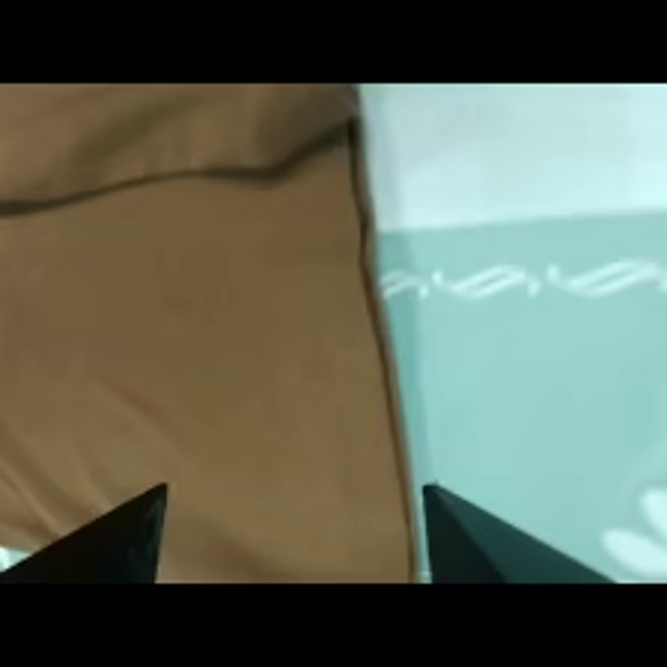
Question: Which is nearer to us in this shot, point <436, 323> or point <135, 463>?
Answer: point <436, 323>

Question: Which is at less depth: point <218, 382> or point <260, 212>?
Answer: point <260, 212>

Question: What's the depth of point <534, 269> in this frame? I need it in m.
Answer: around 0.208 m

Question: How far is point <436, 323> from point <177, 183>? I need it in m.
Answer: around 0.114 m

